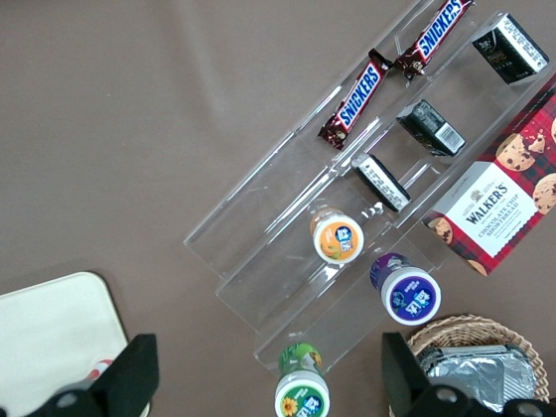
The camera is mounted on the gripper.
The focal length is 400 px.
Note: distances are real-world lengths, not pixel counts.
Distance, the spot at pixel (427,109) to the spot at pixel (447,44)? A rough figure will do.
16 cm
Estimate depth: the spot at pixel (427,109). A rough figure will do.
43 cm
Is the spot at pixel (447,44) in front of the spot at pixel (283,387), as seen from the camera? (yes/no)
No
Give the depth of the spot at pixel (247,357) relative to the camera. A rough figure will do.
60 cm
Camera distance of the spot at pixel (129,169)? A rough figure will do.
57 cm
